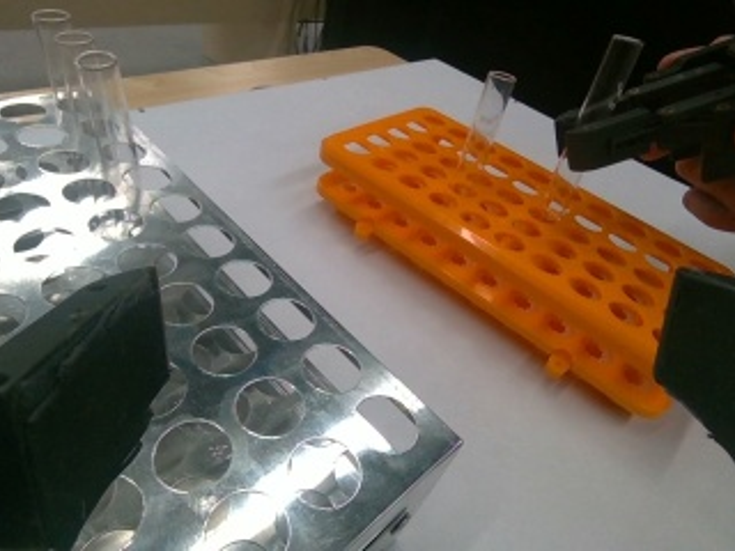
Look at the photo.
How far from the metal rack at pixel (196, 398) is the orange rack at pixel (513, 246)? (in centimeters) 20.0 centimeters.
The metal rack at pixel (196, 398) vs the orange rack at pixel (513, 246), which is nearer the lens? The metal rack.
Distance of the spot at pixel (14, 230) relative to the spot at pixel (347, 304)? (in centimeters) 16.1 centimeters.
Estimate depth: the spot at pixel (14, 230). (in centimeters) 16.5 centimeters.
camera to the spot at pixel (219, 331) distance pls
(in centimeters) 15.3 centimeters.
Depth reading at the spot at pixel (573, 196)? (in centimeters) 33.2 centimeters.
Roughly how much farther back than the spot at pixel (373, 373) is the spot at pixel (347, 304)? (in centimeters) 12.4 centimeters.
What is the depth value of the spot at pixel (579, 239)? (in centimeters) 29.8 centimeters.
